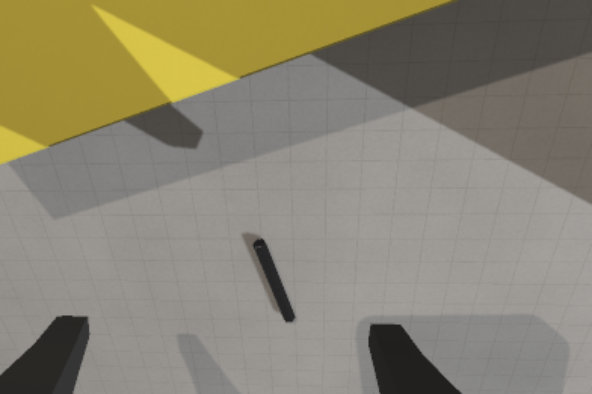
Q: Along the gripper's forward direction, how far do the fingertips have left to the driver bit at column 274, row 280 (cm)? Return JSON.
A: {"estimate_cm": 3.7}
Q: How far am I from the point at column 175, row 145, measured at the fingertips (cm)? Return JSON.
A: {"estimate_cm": 4.4}
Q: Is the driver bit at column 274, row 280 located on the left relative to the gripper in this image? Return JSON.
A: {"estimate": false}
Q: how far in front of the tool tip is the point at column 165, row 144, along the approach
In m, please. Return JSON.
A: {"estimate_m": 0.032}
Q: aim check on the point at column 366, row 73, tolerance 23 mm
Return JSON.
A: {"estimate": false}
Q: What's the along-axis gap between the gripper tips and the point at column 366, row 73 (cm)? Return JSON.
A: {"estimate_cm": 2.4}
